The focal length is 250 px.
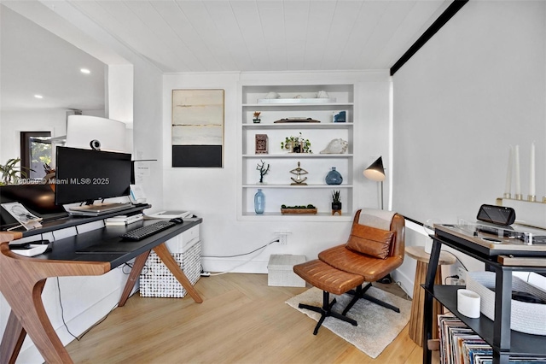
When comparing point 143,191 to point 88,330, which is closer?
point 88,330

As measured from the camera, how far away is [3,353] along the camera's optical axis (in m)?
1.33

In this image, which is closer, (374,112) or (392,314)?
(392,314)

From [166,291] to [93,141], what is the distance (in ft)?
5.06

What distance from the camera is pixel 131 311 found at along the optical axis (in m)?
2.20

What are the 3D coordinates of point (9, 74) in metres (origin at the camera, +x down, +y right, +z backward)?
(-0.66, -1.63, -1.52)

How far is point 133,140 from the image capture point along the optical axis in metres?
2.44

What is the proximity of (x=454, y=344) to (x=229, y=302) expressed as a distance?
1.83 meters

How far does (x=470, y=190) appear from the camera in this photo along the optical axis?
1.64 meters

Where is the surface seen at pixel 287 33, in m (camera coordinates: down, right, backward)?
(-1.27, 0.13, -2.12)

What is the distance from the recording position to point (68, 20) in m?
1.81

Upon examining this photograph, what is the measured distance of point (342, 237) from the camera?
2957 millimetres

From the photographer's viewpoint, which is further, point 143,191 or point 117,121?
point 143,191

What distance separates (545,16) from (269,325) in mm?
2490

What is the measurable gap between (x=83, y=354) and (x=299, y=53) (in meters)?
3.04

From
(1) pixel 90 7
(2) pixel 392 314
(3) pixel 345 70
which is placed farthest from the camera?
(3) pixel 345 70

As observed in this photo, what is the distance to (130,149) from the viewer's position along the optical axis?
2434 millimetres

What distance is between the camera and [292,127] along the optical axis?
3160mm

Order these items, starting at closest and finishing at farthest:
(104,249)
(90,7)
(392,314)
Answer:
(104,249) → (90,7) → (392,314)

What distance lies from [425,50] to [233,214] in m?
2.56

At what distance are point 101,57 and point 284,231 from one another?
2.55 m

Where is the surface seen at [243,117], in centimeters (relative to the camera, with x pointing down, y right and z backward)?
(-83, -38, -318)

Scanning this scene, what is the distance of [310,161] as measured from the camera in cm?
321
